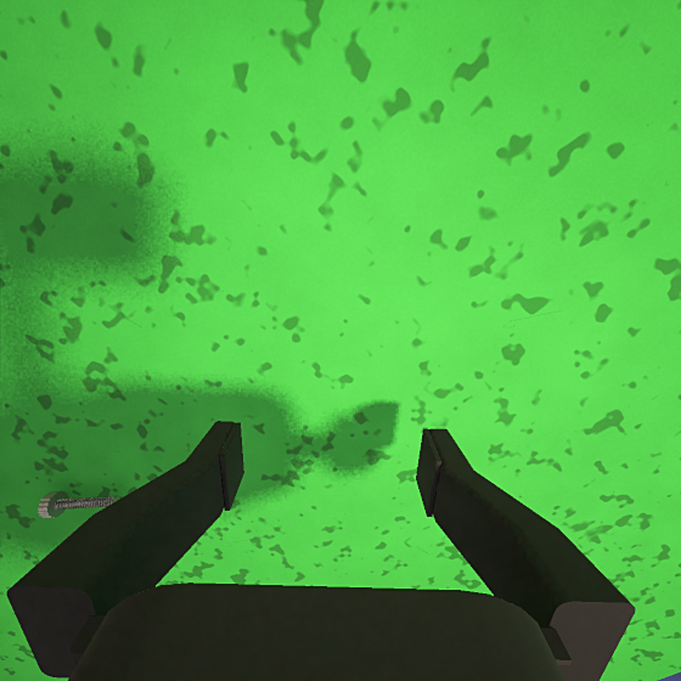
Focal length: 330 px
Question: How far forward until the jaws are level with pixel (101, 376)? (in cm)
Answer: ~3.0 centimetres

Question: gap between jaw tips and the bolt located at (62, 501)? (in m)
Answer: ~0.145 metres

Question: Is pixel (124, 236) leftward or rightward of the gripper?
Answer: left

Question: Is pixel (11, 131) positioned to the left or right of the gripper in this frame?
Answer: left

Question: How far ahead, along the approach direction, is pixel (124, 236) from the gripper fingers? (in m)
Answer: ~0.027 metres

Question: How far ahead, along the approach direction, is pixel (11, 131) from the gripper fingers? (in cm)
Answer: ~2.7 centimetres

